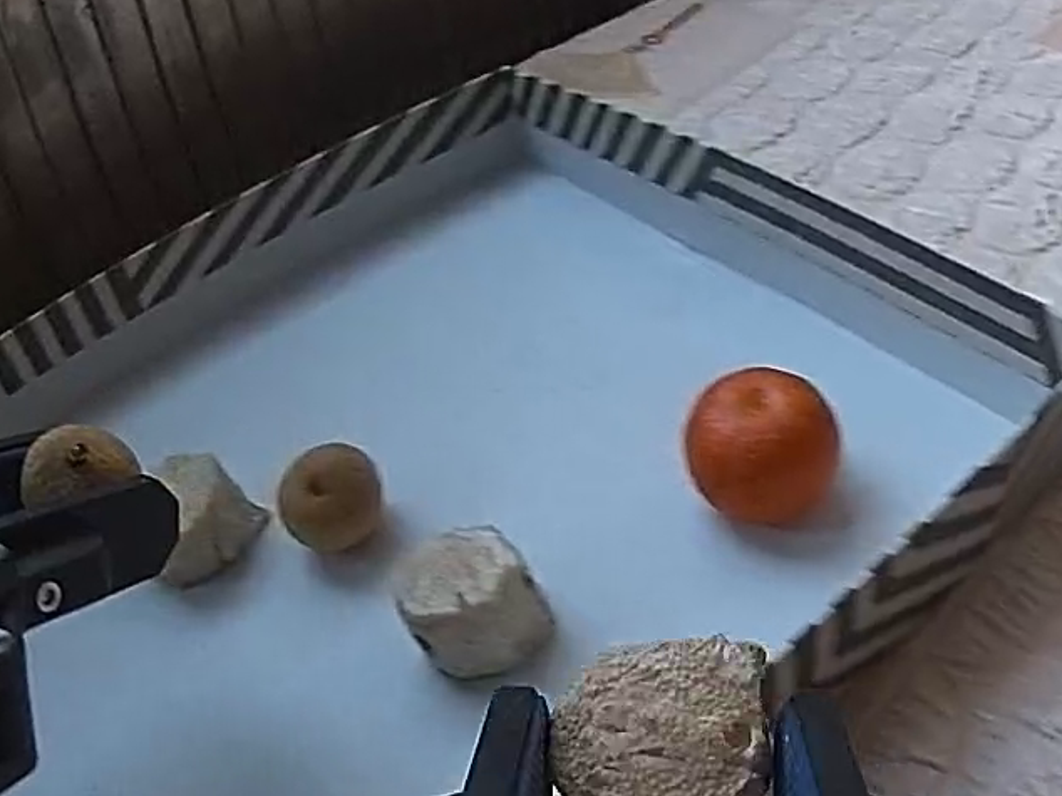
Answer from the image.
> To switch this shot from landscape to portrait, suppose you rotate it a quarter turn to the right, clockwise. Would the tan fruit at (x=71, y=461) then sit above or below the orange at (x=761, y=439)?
above
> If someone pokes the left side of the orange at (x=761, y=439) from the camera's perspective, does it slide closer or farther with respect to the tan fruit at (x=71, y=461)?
farther
